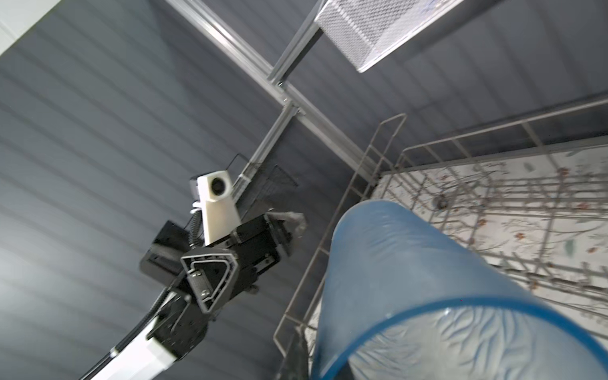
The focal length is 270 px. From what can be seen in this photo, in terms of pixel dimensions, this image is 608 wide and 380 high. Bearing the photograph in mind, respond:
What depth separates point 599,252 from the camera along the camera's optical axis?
1.113 ft

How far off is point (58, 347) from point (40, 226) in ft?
0.85

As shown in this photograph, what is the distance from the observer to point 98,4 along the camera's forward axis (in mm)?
682

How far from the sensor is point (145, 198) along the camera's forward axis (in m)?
0.71

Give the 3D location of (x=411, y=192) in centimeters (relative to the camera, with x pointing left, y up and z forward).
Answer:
(-29.8, -0.5, 72.9)

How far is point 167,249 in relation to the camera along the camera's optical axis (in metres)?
0.37

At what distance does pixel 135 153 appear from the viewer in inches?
27.60

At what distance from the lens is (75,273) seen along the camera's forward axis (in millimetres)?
648

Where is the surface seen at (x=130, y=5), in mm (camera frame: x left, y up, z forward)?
(437, 438, 708)

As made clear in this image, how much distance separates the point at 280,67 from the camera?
0.76 meters

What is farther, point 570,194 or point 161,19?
point 161,19

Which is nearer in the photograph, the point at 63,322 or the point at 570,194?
the point at 570,194

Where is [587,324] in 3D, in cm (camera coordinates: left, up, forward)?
(-35.0, -15.6, 31.3)

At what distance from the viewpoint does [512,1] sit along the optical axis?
359 millimetres

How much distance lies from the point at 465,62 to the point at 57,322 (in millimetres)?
990

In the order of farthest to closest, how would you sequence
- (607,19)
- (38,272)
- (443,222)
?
1. (38,272)
2. (443,222)
3. (607,19)

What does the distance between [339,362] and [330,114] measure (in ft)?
2.73

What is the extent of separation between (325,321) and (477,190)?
590 millimetres

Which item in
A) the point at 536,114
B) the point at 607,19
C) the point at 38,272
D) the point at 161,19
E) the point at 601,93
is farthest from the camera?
the point at 161,19

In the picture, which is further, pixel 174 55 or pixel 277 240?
pixel 174 55

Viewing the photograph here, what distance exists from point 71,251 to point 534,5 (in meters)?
0.97

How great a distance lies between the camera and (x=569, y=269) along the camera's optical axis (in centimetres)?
35.5

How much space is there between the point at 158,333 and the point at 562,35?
0.68 meters
